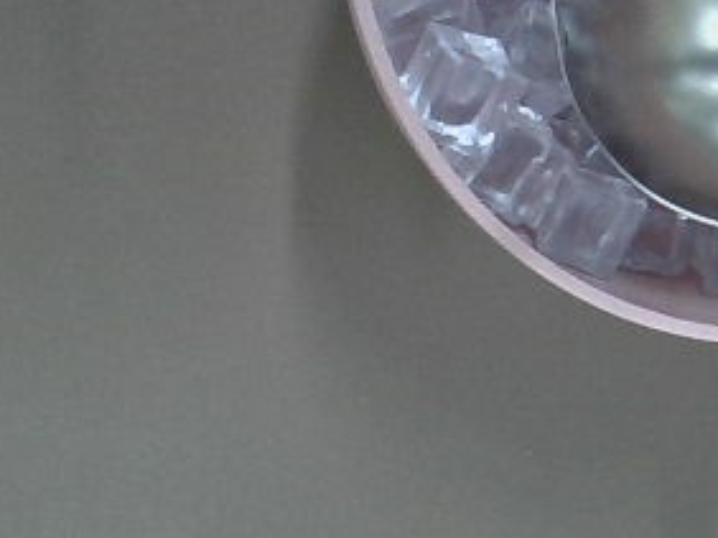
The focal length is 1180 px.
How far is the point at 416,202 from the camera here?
0.349m

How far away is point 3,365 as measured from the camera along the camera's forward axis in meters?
0.328

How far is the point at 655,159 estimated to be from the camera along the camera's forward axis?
0.275 m

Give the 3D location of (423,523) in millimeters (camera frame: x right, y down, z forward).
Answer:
(19, 77, 356)

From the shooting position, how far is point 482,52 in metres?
0.289

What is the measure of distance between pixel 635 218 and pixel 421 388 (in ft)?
0.304

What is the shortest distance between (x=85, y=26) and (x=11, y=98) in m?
0.029

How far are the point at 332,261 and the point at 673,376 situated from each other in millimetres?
112

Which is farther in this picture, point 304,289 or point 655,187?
point 304,289

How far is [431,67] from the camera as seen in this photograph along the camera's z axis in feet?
0.932

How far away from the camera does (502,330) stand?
357 mm

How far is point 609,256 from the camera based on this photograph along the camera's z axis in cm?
29.0

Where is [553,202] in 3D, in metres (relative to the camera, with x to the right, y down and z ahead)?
(0.046, -0.016, 0.285)

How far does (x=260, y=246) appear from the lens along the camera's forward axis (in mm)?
341

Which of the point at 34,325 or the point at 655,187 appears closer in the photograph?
the point at 655,187

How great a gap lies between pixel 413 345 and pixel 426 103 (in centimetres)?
9.3

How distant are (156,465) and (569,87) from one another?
15.6cm

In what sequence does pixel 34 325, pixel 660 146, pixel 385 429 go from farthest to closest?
pixel 385 429 → pixel 34 325 → pixel 660 146

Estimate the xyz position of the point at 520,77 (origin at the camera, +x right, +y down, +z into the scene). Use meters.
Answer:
(0.038, -0.046, 0.290)

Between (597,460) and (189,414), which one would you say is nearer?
(189,414)

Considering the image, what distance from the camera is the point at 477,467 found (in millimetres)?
358

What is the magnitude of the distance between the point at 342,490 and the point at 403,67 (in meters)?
0.133

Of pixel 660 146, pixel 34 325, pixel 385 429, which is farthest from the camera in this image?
pixel 385 429
